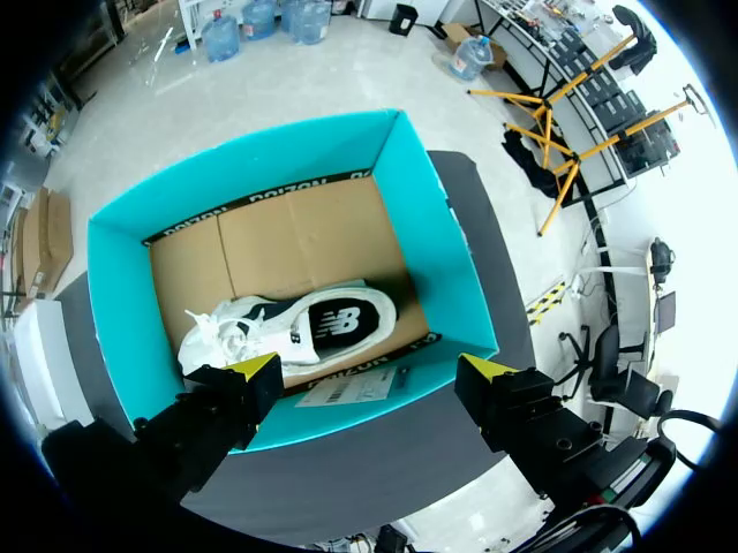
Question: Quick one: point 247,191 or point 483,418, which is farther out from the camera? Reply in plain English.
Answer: My answer is point 247,191.

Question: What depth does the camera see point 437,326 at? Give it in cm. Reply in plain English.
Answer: I'd say 33 cm.

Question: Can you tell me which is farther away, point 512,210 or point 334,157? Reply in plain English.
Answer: Farther: point 512,210

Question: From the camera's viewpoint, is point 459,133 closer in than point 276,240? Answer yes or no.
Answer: No.

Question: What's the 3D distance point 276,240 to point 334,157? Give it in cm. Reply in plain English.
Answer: Approximately 14 cm.

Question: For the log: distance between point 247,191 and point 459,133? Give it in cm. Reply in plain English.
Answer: The distance is about 163 cm.

